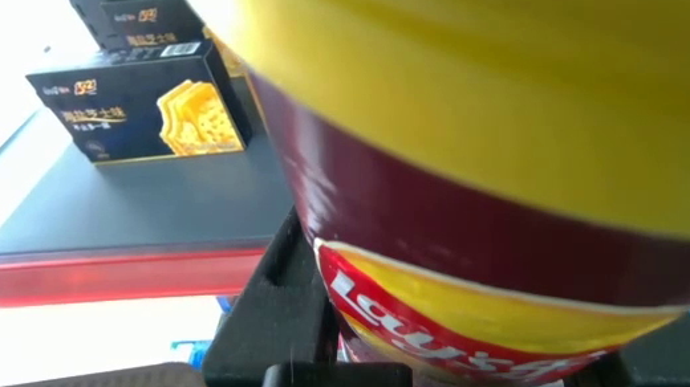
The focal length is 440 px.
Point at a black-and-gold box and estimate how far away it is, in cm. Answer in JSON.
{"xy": [145, 101], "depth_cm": 37.7}
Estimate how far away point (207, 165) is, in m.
0.414
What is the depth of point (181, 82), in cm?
36.5
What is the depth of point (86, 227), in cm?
37.0
